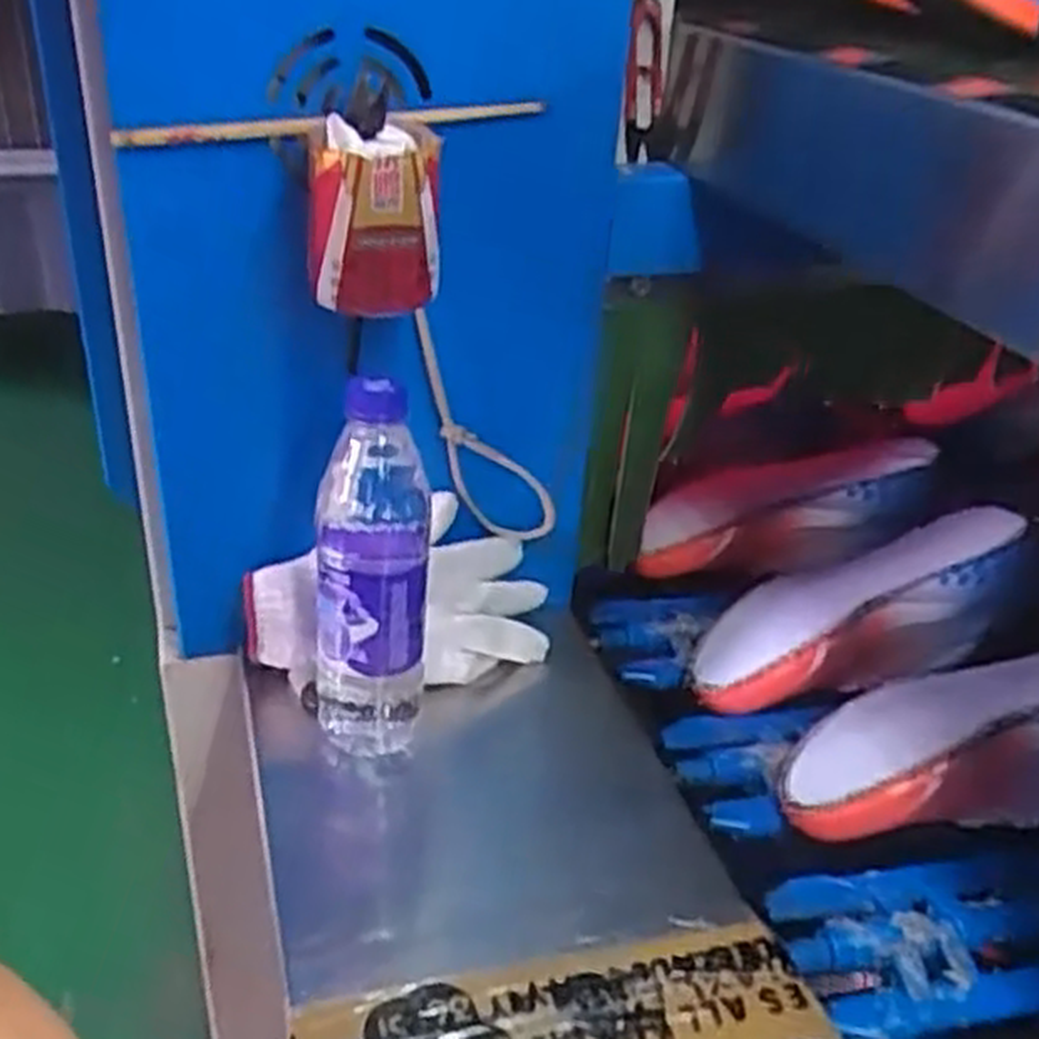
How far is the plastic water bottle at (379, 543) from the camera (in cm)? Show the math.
Edge pixels: (371, 376), (371, 755)
Physical size: about 21.2 cm
Apparent size = 755 - 376 = 379 px
Focal length: about 1080 px
Distance from the camera = focal length * physical size / apparent size = 1080 * 21.2 / 379 = 60.4 cm
